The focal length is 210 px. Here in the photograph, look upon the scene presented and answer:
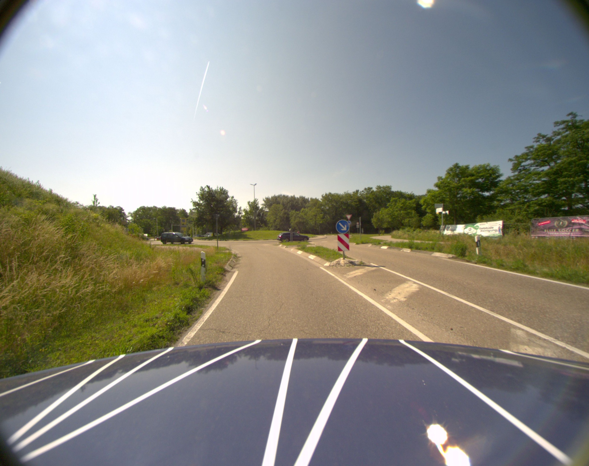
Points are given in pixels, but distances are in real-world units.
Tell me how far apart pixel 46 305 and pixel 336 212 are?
67926 millimetres

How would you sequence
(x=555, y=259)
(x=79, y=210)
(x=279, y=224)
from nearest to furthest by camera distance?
1. (x=555, y=259)
2. (x=79, y=210)
3. (x=279, y=224)

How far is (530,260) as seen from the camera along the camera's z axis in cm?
877

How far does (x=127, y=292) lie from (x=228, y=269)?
3799 millimetres

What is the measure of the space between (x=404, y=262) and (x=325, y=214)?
58389 millimetres

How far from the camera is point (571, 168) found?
1303 inches

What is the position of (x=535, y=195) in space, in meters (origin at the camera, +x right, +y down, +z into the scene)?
(42.19, -7.03, 36.30)

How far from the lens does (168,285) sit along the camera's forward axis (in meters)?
6.90

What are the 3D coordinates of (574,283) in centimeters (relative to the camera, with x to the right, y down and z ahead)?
(687, 119, 509)

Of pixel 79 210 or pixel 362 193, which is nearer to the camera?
pixel 79 210

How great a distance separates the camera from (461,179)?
24.7m

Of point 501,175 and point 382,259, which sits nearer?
point 382,259

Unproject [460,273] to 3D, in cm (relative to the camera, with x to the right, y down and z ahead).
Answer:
(567, 131, 713)

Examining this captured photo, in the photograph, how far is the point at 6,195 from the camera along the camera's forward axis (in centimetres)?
757

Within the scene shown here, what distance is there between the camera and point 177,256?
40.0 feet

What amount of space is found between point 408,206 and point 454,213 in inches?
321

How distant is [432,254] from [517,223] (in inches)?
527

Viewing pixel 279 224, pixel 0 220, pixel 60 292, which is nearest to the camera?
pixel 60 292

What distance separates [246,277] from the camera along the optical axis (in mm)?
8003

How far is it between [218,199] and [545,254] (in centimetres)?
4176

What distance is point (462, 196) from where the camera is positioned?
79.6ft

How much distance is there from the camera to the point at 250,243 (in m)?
28.9
